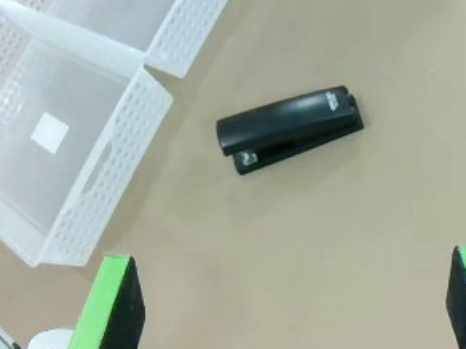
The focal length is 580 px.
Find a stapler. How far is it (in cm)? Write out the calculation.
Location: (289, 128)
Edges: (221, 151), (356, 102)
Size in the image = sqrt((356 - 221)^2 + (151 - 102)^2) = 144 px
Actual size ≈ 11.6 cm
Depth = focal length * actual size / size in the image = 580 * 11.6 / 144 = 46.7 cm
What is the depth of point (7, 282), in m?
0.566
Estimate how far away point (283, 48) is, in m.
0.548
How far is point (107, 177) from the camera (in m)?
0.520
